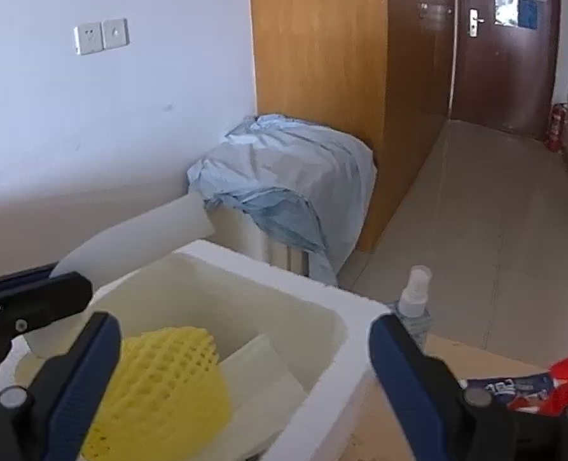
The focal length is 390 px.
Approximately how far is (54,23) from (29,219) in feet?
1.749

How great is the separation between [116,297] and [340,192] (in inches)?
45.78

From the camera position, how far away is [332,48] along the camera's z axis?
1.373 m

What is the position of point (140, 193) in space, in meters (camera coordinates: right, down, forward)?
(-0.475, -0.121, 1.233)

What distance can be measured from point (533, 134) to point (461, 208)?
75.27 inches

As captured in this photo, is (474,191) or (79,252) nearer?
(79,252)

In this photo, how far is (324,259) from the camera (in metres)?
1.289

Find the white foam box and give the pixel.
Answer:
(360, 353)

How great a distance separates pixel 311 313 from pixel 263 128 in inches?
56.32

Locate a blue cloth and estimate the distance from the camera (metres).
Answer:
(287, 175), 1.261 metres

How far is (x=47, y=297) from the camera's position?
0.132 m

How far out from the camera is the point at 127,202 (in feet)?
3.922

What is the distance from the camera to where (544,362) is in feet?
3.788

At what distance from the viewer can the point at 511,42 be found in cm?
283.4

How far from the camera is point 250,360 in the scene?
10.00 inches

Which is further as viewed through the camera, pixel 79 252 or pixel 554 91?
pixel 554 91

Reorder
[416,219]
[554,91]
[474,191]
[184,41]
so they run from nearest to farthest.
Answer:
[184,41]
[416,219]
[474,191]
[554,91]

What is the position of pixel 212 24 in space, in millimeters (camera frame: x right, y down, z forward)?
(-251, -758, 1275)

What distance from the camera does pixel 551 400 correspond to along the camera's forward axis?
0.943 feet

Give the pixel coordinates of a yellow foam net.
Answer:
(160,392)
